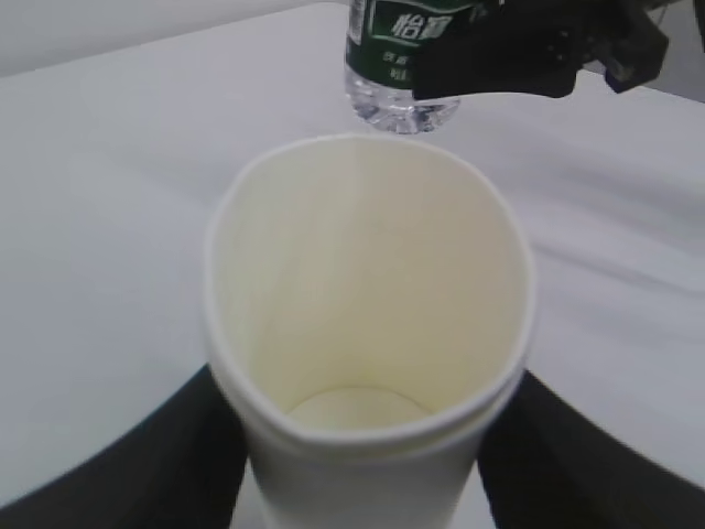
The point at [32, 320] sits 212 mm from the camera.
Going straight from the point at [648, 430] to the point at [15, 436] covers 218 mm.
The distance from the camera to the point at [15, 436] comes out to 171 mm.
From where the picture was taken, the point at [563, 292] is about 270 mm away.
